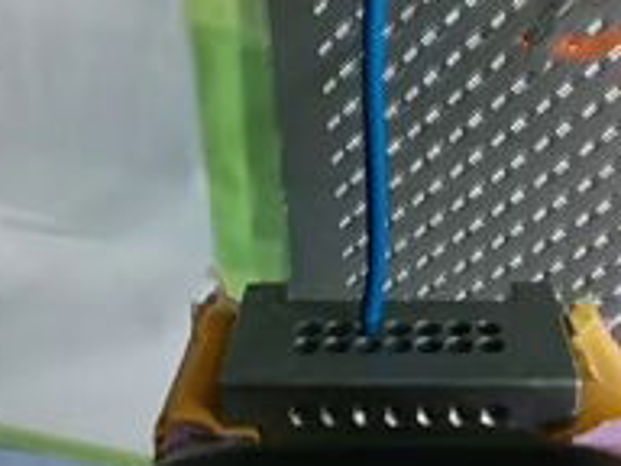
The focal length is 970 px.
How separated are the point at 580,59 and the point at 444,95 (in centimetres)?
6.3

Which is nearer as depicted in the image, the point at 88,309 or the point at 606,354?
the point at 606,354

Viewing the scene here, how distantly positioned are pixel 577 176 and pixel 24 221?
33.8cm

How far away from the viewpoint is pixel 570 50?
1.319 ft

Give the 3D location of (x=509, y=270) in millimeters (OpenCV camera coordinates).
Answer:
(100, 19, 485)

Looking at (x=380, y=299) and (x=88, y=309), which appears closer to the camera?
(x=380, y=299)

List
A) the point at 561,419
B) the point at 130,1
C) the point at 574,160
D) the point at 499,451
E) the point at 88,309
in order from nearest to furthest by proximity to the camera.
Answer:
the point at 499,451 < the point at 561,419 < the point at 574,160 < the point at 130,1 < the point at 88,309

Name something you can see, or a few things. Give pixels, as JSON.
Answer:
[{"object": "cable", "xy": [376, 30]}]

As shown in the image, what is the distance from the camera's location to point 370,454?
8.5cm

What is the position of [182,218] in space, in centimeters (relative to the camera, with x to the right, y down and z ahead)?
(-7.0, -0.8, 54.4)

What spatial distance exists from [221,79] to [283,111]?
0.109 feet

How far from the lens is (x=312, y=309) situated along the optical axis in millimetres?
127

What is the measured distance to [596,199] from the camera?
44.2cm

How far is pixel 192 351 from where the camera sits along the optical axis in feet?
0.416

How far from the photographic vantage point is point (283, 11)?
1.436 feet

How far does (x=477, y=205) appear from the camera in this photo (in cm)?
46.7

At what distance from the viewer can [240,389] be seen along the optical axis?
0.373ft

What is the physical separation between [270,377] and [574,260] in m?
0.378
